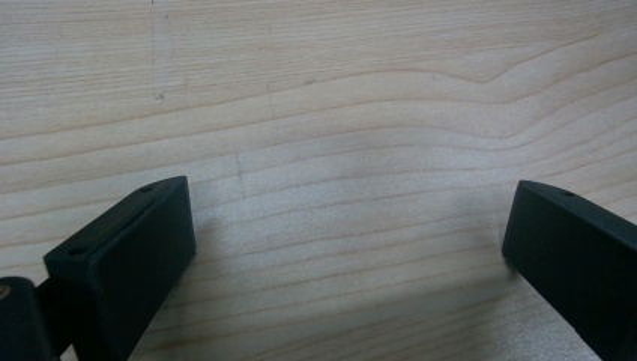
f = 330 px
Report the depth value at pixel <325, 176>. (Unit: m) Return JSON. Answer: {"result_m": 0.111}
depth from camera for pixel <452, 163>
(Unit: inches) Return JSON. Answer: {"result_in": 4.5}
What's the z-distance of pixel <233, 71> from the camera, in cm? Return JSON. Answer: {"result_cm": 13.0}
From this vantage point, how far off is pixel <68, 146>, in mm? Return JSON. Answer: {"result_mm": 115}
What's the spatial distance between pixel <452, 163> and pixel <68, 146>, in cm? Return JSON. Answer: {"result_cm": 13.6}
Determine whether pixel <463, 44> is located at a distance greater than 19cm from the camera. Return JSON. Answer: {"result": false}
